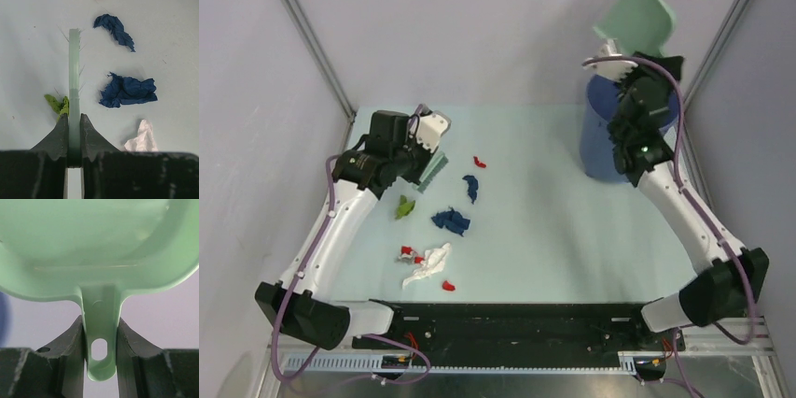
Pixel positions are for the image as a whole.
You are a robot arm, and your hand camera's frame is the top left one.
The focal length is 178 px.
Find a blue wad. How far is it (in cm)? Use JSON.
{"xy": [128, 91], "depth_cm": 35.4}
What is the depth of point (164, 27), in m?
0.350
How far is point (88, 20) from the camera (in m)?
0.388
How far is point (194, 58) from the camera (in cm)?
34.0
